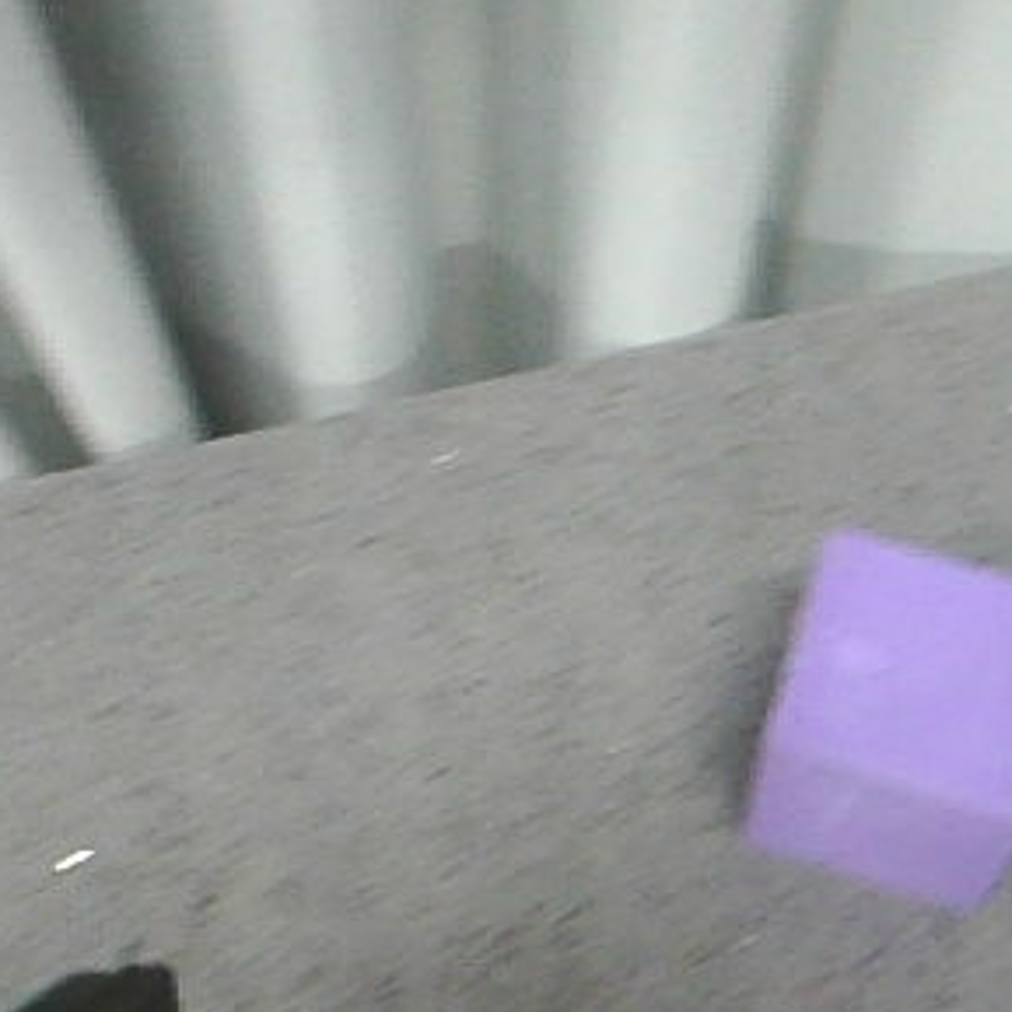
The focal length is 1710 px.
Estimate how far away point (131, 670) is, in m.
0.428
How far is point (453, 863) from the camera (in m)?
0.412
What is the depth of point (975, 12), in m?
0.450
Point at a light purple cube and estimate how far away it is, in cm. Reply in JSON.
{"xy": [915, 716], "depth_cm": 37.4}
